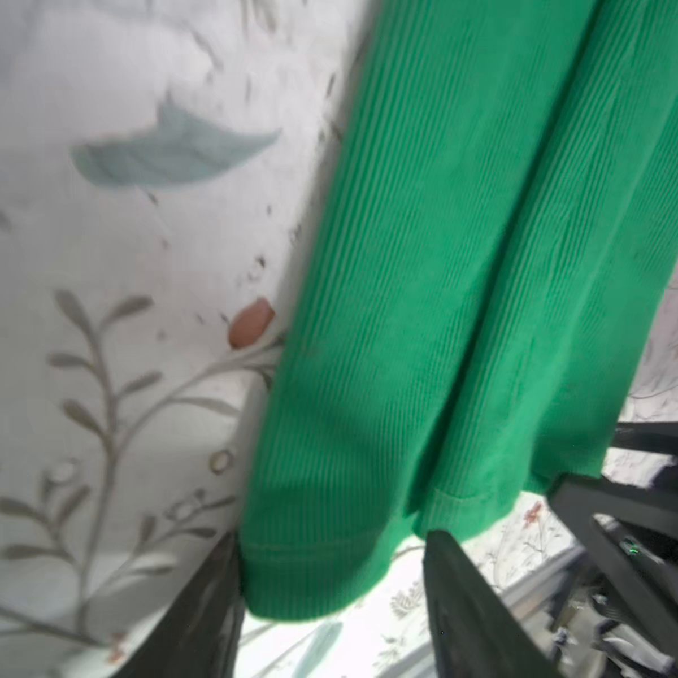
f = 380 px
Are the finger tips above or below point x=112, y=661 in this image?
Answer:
Above
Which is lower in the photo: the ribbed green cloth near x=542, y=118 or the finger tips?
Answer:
The finger tips
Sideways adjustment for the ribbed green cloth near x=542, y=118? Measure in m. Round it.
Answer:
Right by 0.05 metres
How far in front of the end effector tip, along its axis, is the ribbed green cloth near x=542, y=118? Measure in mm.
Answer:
45 millimetres
